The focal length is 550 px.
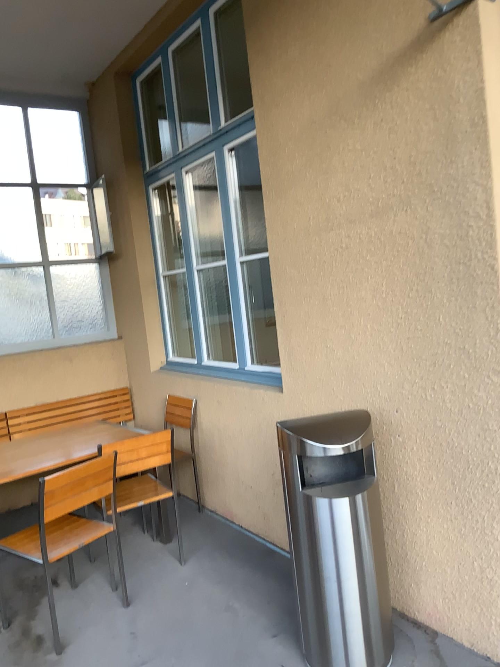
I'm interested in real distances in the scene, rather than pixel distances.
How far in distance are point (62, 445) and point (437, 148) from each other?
117 inches

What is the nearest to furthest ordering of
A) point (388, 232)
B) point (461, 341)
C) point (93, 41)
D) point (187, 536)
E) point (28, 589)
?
point (461, 341)
point (388, 232)
point (28, 589)
point (187, 536)
point (93, 41)

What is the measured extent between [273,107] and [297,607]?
2.45 metres

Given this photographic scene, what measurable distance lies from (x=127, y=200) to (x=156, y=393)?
1684mm

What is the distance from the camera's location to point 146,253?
15.5 feet

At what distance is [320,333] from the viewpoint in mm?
2877

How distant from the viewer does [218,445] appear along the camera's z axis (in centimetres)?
396

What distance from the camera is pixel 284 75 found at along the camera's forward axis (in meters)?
2.86

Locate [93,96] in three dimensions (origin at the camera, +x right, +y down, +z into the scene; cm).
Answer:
(-139, -205, 495)

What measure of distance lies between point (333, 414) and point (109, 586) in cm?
182

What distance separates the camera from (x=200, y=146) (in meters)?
3.99

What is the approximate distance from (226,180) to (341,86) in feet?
4.24

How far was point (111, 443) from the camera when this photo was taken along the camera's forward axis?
3.24 metres

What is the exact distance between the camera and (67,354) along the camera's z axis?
493 centimetres

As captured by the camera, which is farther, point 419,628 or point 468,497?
point 419,628

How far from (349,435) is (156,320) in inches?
111

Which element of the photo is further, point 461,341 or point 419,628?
point 419,628

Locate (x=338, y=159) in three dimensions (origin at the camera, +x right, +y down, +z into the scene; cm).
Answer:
(42, -79, 260)

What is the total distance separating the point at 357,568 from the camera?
2.19 m

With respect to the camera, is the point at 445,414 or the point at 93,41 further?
the point at 93,41

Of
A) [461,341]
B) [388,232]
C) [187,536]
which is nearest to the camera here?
[461,341]

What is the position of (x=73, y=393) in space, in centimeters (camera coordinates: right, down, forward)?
(-157, 60, 495)

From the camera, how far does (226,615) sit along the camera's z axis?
9.10 feet
